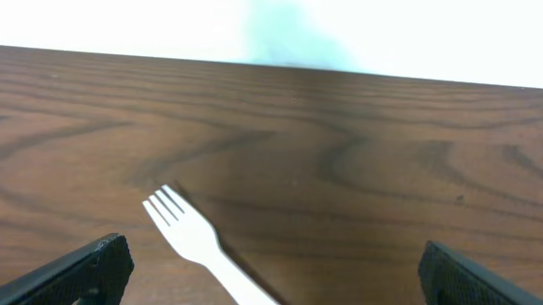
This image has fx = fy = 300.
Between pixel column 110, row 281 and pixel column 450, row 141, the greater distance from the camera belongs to pixel column 450, row 141.
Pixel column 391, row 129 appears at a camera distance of 25 centimetres.
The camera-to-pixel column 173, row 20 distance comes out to 22 centimetres.
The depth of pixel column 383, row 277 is 21 centimetres.
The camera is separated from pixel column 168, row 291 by 19 centimetres.
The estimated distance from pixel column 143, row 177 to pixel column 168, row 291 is 8 centimetres.
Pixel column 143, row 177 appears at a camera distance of 22 centimetres.
